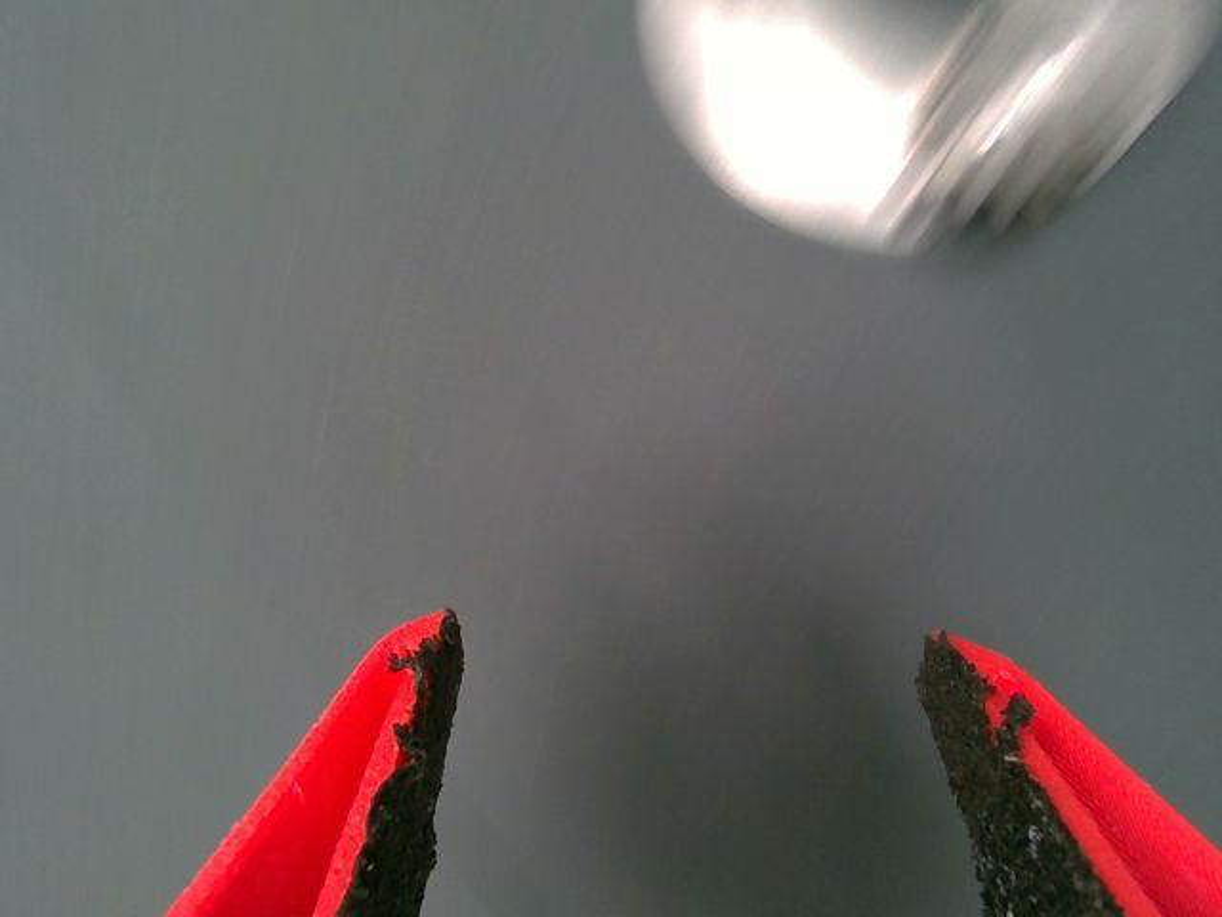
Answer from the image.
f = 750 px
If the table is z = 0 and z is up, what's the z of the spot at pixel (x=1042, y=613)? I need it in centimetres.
It's 0.0 cm up.
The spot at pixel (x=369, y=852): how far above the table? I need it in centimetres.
It's 11.5 cm up.
